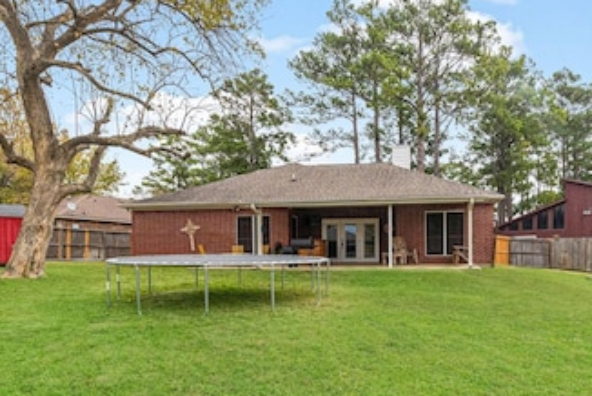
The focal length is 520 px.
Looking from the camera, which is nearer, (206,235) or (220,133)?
(206,235)

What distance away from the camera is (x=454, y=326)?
24.1 ft

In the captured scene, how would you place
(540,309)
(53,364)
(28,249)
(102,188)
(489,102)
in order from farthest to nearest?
1. (102,188)
2. (489,102)
3. (28,249)
4. (540,309)
5. (53,364)

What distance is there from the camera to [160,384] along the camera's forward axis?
4.94m

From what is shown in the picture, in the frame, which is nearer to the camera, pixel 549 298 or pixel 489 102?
pixel 549 298

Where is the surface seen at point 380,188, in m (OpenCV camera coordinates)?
(3.07, -0.31, 18.06)

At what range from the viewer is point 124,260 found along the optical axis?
9.20 metres

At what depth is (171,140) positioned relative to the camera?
15.4 m

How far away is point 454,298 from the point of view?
9890mm

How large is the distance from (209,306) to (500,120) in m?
28.3

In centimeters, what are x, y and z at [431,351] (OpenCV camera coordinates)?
(166, 187, 594)

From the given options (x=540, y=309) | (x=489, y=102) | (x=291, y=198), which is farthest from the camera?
(x=489, y=102)

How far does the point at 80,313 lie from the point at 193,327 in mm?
2384

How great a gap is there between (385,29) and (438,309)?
2564 centimetres

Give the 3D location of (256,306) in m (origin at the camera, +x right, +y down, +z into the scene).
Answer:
(-0.63, 1.93, 9.11)

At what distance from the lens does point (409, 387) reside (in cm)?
465

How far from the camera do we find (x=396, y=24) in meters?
31.4

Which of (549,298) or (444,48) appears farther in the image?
(444,48)

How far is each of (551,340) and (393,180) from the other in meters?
12.6

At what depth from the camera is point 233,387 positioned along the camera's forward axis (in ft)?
15.8

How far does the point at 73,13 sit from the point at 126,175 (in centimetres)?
2850

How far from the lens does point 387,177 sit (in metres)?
19.3

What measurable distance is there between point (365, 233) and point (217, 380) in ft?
48.1
